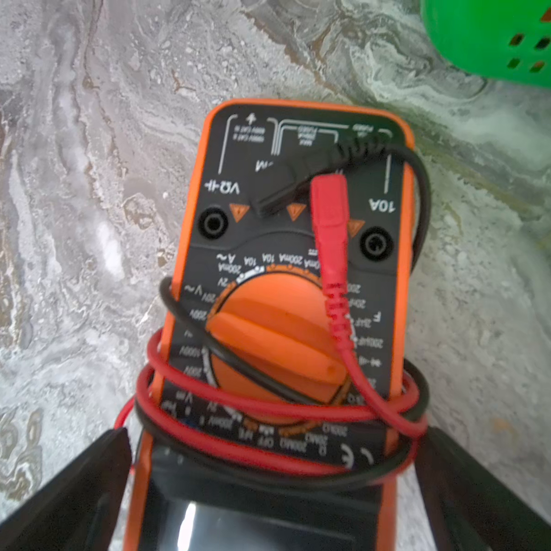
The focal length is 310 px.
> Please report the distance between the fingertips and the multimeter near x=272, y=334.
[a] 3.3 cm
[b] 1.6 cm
a
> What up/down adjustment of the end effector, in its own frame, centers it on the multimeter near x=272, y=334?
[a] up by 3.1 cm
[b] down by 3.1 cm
a
